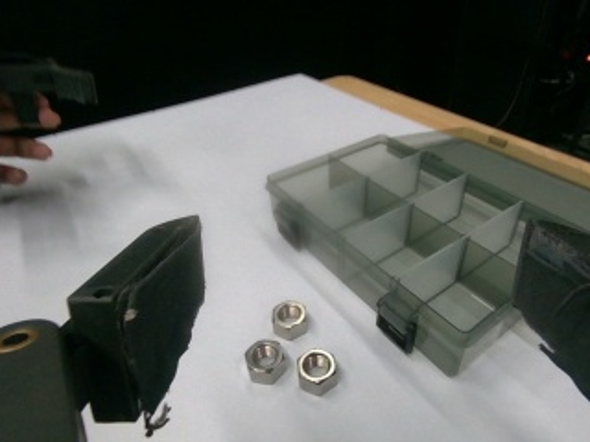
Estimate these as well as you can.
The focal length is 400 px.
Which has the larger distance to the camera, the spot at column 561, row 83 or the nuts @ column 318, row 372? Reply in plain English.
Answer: The spot at column 561, row 83 is further away.
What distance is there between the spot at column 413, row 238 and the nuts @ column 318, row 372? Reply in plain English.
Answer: Around 0.126 m.
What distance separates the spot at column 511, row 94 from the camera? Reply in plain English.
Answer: It's about 1.406 m away.
